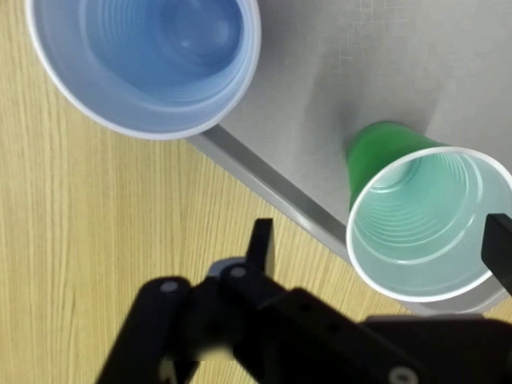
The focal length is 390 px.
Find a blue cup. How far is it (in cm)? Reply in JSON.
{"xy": [145, 64], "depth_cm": 23.7}
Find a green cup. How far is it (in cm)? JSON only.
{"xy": [425, 214], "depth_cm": 27.5}
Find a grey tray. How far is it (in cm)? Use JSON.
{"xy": [468, 69], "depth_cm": 28.9}
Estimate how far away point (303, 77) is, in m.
0.286
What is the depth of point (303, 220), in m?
0.317
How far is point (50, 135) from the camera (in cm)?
29.7
